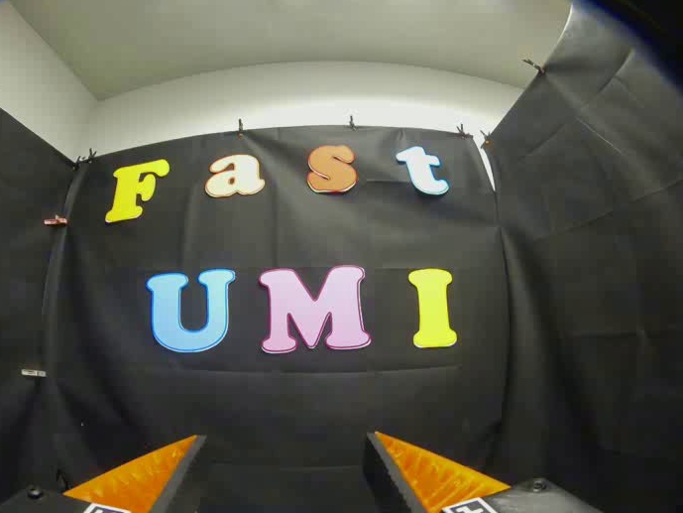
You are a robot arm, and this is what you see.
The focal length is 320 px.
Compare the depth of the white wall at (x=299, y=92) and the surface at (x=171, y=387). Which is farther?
the white wall at (x=299, y=92)
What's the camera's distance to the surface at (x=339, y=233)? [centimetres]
124.0 centimetres
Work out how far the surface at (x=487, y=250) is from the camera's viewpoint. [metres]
1.273 metres
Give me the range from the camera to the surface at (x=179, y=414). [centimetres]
84.6 centimetres
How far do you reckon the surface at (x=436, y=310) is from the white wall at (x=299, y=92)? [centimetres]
171.7 centimetres
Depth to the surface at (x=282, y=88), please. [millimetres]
1886 millimetres
